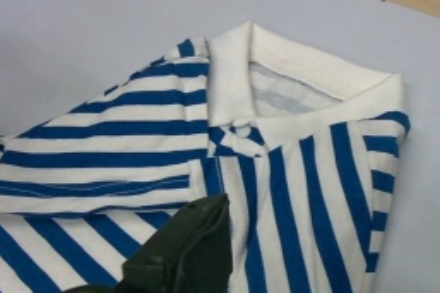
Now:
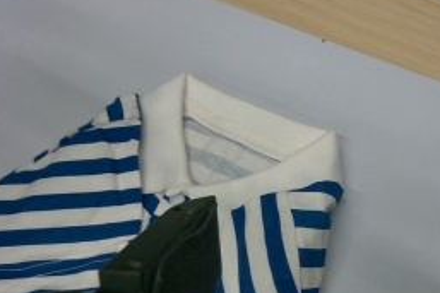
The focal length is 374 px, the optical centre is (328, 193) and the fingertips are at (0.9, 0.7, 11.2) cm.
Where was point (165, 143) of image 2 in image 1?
[231, 81]
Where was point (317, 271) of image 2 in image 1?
[387, 196]
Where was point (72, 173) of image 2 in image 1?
[143, 103]
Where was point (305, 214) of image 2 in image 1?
[377, 140]
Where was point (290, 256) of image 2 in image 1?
[362, 177]
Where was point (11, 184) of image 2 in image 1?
[82, 112]
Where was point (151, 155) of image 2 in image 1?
[218, 92]
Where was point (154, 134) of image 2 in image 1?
[221, 74]
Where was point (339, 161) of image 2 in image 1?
[405, 101]
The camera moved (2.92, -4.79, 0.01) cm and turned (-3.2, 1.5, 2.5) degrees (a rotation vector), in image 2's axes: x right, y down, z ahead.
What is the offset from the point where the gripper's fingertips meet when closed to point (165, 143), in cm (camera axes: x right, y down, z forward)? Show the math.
In image 1: (231, 81)
Lens distortion: small
With the camera's turn undone = (231, 81) rotated by (3.2, -1.5, -2.5) degrees = (213, 62)
Shift in y = 62 - 143 = -81 px
Pixels from centre = 62 - 193 = -131 px
Depth = (focal length × move down - pixels from centre × move ahead) / shift = (374 × (-4.79) - (-131) × 0.01) / (-81) = (-1791.46 - (-1.31)) / (-81) = -1790.15 / (-81) = 22.1 cm
Right of the camera = (x - centre x) × depth / focal length = (165 - 328) × 22.1 / 374 = -9.6 cm
Down from the camera = (y - centre y) × depth / focal length = (143 - 193) × 22.1 / 374 = -3.0 cm
Offset = (right, down, depth) - fingertips = (-9.6, -3.0, 22.1) - (0.9, 0.7, 11.2) = (-10.5, -3.7, 10.9) cm
Is that point where the fingertips would close? no
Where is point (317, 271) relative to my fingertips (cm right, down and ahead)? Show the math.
In image 1: (387, 196)
Lens distortion: small
With the camera's turn undone = (387, 196) rotated by (3.2, -1.5, -2.5) degrees = (377, 173)
Shift in y = 173 - 271 = -98 px
Pixels from centre = 173 - 193 = -20 px
Depth = (focal length × move down - pixels from centre × move ahead) / shift = (374 × (-4.79) - (-20) × 0.01) / (-98) = (-1791.46 - (-0.2)) / (-98) = -1791.26 / (-98) = 18.3 cm
Right of the camera = (x - centre x) × depth / focal length = (317 - 328) × 18.3 / 374 = -0.5 cm
Down from the camera = (y - centre y) × depth / focal length = (271 - 193) × 18.3 / 374 = 3.8 cm
Offset = (right, down, depth) - fingertips = (-0.5, 3.8, 18.3) - (0.9, 0.7, 11.2) = (-1.4, 3.1, 7.1) cm
Is that point where the fingertips would close? no
